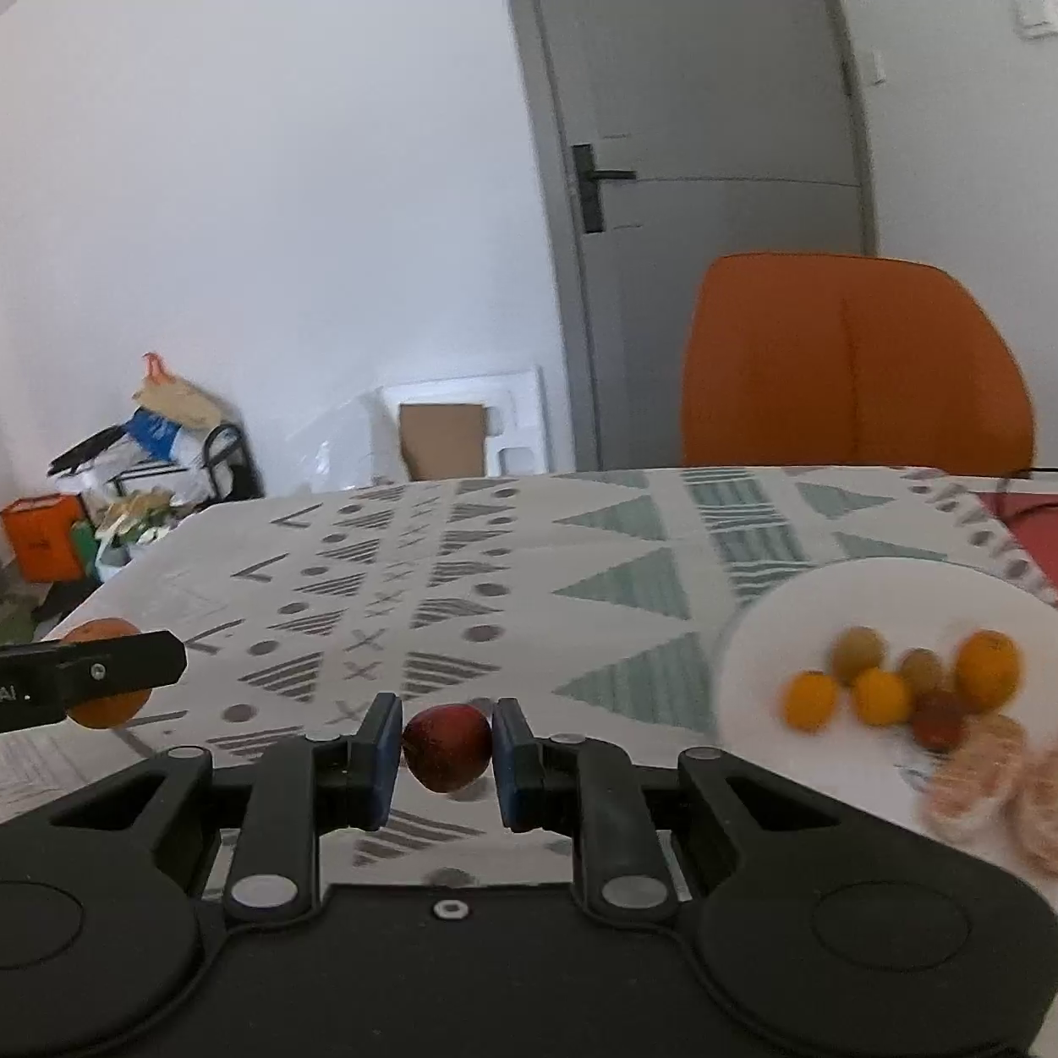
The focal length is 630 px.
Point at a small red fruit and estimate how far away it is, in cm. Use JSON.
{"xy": [446, 747], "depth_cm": 11.8}
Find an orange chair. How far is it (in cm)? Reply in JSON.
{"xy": [855, 364], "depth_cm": 61.3}
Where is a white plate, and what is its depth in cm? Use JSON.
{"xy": [770, 626], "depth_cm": 24.8}
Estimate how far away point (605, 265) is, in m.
1.444
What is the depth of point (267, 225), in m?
1.555
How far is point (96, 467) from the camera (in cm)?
178.2
